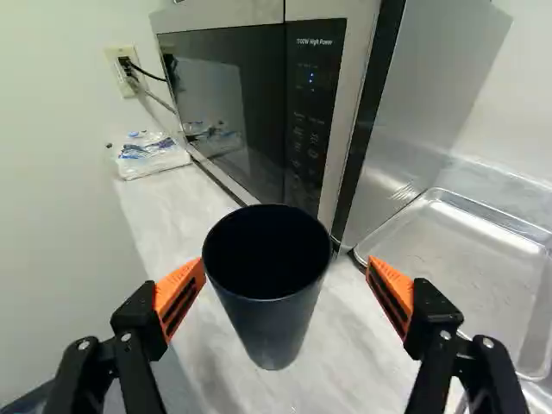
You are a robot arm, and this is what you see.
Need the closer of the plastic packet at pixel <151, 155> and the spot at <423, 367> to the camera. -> spot at <423, 367>
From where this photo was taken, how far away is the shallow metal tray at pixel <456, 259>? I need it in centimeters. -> 34.3
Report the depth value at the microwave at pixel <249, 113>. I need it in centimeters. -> 26.4
